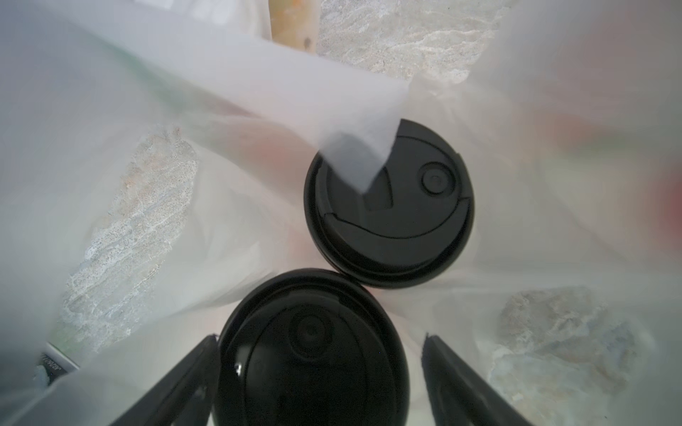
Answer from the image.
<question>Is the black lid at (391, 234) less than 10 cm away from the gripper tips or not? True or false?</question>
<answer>true</answer>
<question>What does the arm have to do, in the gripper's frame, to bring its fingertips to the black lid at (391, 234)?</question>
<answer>right 3.2 cm, up 2.6 cm, forward 4.0 cm</answer>
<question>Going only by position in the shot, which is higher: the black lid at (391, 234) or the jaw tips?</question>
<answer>the black lid at (391, 234)</answer>
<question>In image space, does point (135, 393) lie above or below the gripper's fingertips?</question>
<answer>below</answer>
